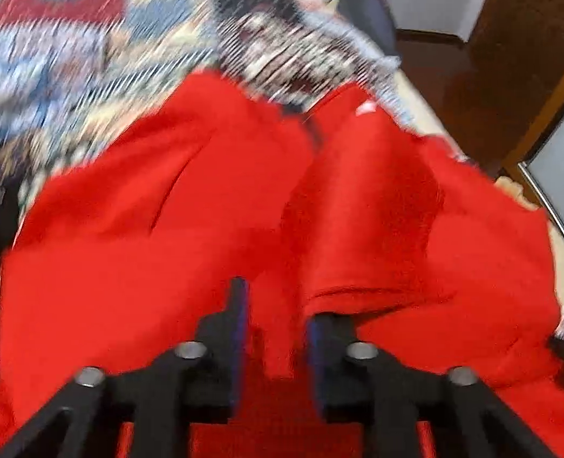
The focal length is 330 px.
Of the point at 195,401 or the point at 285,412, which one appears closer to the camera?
the point at 195,401

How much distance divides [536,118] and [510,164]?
8.29 inches

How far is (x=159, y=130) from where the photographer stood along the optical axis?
0.228 meters

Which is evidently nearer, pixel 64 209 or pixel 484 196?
pixel 64 209

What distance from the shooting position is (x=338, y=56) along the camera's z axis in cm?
39.5

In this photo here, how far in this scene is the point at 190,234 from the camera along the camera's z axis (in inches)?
7.71

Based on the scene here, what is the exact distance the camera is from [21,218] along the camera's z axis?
237 millimetres

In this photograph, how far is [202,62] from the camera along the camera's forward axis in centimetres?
33.9

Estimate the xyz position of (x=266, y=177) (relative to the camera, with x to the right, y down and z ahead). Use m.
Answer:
(-0.011, -0.036, 0.233)

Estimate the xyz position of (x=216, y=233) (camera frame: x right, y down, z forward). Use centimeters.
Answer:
(-3.9, 0.3, 19.7)

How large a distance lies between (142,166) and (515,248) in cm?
31.3

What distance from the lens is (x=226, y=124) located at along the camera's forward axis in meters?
0.240

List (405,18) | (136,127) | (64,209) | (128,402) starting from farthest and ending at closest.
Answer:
(405,18), (136,127), (64,209), (128,402)

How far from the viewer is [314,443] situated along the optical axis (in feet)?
0.461

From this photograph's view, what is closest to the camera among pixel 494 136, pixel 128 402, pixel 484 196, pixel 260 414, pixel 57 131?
pixel 128 402

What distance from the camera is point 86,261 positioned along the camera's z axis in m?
0.182

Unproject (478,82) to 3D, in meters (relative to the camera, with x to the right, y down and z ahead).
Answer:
(1.065, -0.760, 1.413)

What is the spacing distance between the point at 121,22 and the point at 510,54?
1819 mm

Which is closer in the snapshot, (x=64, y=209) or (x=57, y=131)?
(x=64, y=209)

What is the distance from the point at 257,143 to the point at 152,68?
207 millimetres

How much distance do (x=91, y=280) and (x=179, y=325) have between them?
64mm

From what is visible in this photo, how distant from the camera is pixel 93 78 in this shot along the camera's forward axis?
1.151 feet
